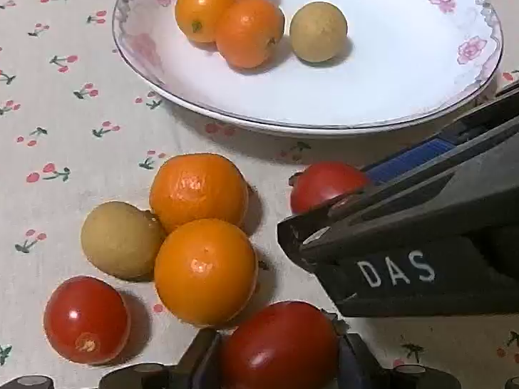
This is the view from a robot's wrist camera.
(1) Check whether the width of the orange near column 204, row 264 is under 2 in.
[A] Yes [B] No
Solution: [A] Yes
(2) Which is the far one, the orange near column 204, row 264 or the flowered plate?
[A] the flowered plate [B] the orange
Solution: [A] the flowered plate
